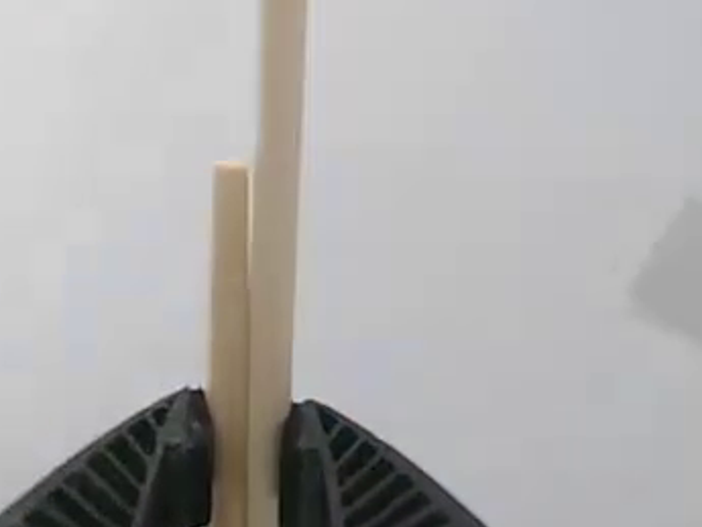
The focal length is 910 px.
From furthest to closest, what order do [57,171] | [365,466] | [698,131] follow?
1. [57,171]
2. [698,131]
3. [365,466]

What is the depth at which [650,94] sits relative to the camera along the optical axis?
16.39 inches

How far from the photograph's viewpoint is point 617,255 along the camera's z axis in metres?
0.432

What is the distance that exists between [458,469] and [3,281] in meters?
0.282

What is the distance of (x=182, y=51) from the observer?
0.484 m

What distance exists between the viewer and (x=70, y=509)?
9.8 centimetres

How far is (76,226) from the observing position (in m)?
0.515

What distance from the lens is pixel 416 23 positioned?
438mm

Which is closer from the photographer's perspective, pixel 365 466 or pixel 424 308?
pixel 365 466

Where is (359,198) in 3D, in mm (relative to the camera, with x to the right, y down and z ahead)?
(4, -33, 458)

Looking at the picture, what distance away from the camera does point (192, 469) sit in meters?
0.113

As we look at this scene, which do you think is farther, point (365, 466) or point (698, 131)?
point (698, 131)

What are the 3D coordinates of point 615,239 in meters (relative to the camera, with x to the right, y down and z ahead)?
(0.122, -0.011, 0.431)

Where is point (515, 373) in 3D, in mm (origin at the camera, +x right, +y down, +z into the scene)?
(80, 53, 451)

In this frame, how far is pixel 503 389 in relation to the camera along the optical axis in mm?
453

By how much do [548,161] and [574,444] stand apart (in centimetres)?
13.6

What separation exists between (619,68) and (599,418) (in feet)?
0.535

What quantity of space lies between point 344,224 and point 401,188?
0.035 meters

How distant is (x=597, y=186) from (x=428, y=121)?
0.277 ft

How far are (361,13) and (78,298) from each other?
22.7 centimetres

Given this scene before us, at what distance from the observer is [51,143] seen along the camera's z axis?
1.678 feet

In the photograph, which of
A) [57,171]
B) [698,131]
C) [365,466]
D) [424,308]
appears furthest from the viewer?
[57,171]

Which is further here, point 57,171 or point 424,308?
point 57,171
